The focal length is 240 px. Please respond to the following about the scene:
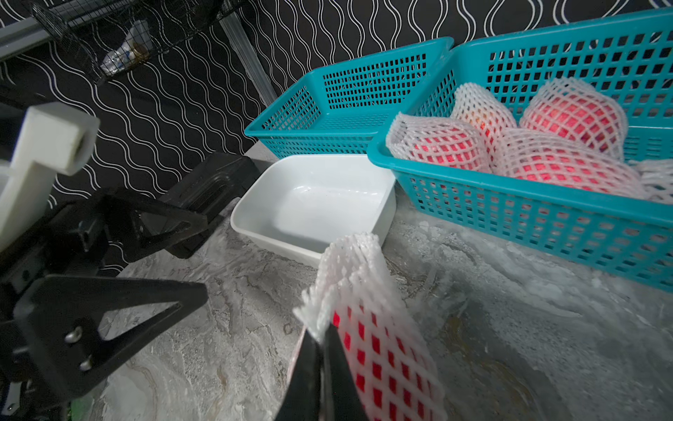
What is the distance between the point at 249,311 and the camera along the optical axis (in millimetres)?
321

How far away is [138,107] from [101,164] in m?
0.146

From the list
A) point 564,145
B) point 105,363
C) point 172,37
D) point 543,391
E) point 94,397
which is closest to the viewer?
point 105,363

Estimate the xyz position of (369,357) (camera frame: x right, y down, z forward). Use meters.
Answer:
(0.016, 0.054, 0.090)

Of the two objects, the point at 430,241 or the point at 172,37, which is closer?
the point at 430,241

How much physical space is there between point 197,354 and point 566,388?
374 millimetres

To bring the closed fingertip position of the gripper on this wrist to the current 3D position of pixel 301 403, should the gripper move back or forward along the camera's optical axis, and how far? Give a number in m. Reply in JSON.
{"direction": "back", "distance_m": 0.036}

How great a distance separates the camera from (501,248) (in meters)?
0.248

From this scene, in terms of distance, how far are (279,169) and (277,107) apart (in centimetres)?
18.4

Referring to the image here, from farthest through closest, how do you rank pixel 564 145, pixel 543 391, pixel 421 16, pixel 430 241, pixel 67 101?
1. pixel 67 101
2. pixel 421 16
3. pixel 430 241
4. pixel 564 145
5. pixel 543 391

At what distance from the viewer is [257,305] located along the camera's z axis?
1.056ft

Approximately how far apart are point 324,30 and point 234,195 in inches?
16.12

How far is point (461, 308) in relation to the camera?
0.226 metres

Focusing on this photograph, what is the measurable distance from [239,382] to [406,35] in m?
0.582

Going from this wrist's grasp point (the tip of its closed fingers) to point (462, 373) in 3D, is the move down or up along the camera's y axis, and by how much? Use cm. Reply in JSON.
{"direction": "down", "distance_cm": 7.9}

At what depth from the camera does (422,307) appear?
240mm

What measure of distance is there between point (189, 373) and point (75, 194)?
474mm

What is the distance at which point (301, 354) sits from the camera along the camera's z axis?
0.250 feet

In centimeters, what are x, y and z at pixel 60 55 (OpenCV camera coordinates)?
(-51.5, -27.1, 45.4)

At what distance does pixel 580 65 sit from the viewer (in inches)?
10.80

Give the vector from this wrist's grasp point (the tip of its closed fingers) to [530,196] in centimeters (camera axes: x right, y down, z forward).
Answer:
(13.8, -5.6, 6.4)

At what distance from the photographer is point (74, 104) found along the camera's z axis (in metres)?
0.480

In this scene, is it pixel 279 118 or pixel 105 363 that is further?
pixel 279 118

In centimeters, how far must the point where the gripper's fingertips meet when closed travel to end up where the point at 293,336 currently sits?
20.3

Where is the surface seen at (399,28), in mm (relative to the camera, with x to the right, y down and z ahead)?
(140, -318, 453)

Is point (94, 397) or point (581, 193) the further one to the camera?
point (94, 397)

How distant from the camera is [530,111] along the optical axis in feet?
0.859
